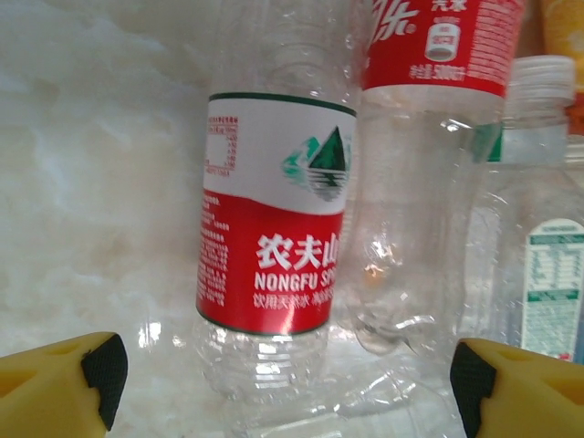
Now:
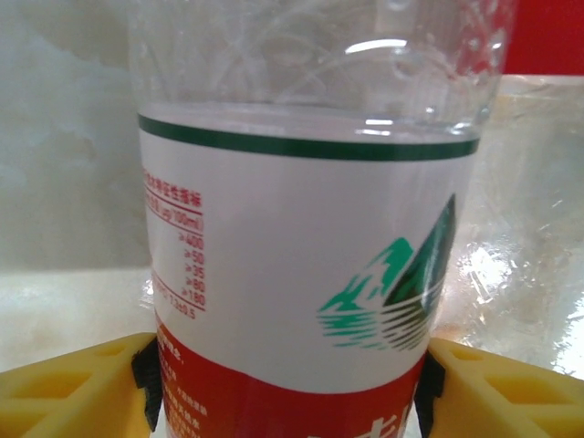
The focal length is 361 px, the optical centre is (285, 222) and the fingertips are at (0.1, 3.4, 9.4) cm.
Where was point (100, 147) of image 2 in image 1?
[175, 127]
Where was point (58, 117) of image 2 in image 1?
[155, 109]
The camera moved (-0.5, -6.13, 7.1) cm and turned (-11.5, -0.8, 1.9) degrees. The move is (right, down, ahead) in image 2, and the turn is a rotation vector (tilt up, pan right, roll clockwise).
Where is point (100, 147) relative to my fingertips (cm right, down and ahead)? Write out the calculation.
Match in image 1: (175, 127)
Lens distortion: small
Without the rotation = (175, 127) rotated by (11.5, 0.8, -1.9) degrees = (168, 49)
Shift in y = 49 - 147 = -98 px
Pixels from centre = 49 - 222 = -173 px
Depth = (focal length × move down - pixels from centre × move ahead) / shift = (361 × (-6.13) - (-173) × 7.1) / (-98) = (-2212.93 - (-1228.3)) / (-98) = -984.63 / (-98) = 10.0 cm
Right of the camera = (x - centre x) × depth / focal length = (100 - 285) × 10.0 / 361 = -5.1 cm
Down from the camera = (y - centre y) × depth / focal length = (147 - 222) × 10.0 / 361 = -2.1 cm
From the fingertips = (right, down, depth) - fingertips = (-5.1, -2.1, 10.0) - (0.1, 3.4, 9.4) = (-5.2, -5.5, 0.6) cm
Between the fingers? no
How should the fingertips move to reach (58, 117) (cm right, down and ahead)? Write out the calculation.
Match in image 1: (155, 109)
Lens distortion: small
Without the rotation = (155, 109) rotated by (11.5, 0.8, -1.9) degrees = (144, 29)
Shift in y = 29 - 117 = -88 px
Pixels from centre = 29 - 222 = -193 px
Depth = (focal length × move down - pixels from centre × move ahead) / shift = (361 × (-6.13) - (-193) × 7.1) / (-88) = (-2212.93 - (-1370.3)) / (-88) = -842.63 / (-88) = 9.6 cm
Right of the camera = (x - centre x) × depth / focal length = (58 - 285) × 9.6 / 361 = -6.0 cm
Down from the camera = (y - centre y) × depth / focal length = (117 - 222) × 9.6 / 361 = -2.8 cm
From the fingertips = (right, down, depth) - fingertips = (-6.0, -2.8, 9.6) - (0.1, 3.4, 9.4) = (-6.1, -6.2, 0.2) cm
Between the fingers? no
